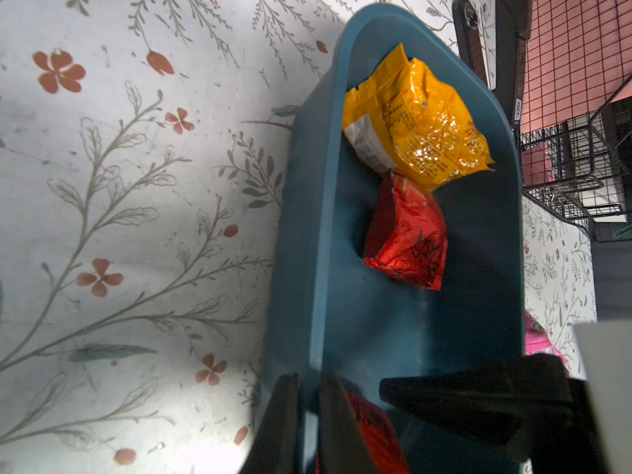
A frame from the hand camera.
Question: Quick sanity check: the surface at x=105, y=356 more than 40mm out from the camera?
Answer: yes

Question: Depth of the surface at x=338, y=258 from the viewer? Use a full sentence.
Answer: From where the picture was taken, the surface at x=338, y=258 is about 170mm away.

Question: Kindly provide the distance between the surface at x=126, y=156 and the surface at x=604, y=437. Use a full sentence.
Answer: As the crow flies, the surface at x=126, y=156 to the surface at x=604, y=437 is 196mm.

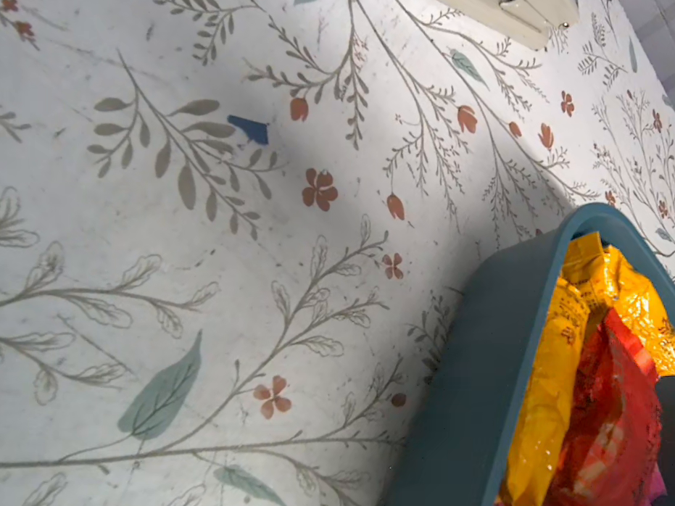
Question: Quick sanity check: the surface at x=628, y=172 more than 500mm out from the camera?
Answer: no

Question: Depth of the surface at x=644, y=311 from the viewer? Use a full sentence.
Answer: From where the picture was taken, the surface at x=644, y=311 is about 209mm away.

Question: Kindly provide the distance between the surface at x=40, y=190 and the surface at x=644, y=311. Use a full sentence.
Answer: As the crow flies, the surface at x=40, y=190 to the surface at x=644, y=311 is 237mm.

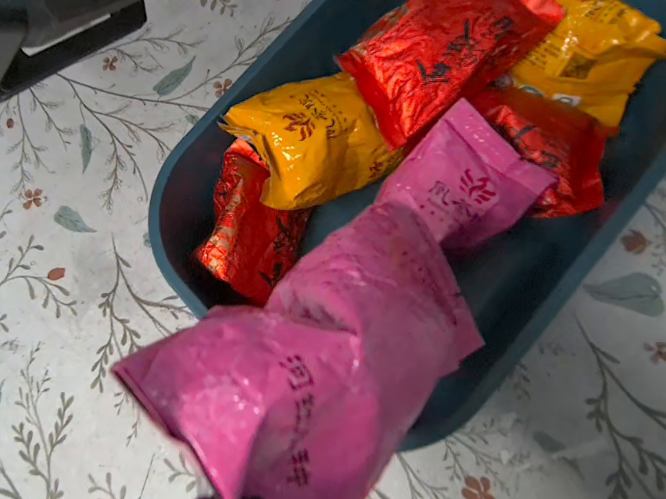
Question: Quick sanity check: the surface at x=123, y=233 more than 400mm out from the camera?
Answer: no

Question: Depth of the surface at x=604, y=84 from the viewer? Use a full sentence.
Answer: From where the picture was taken, the surface at x=604, y=84 is about 281mm away.

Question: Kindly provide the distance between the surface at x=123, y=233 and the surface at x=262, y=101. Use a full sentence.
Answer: As the crow flies, the surface at x=123, y=233 to the surface at x=262, y=101 is 119mm.

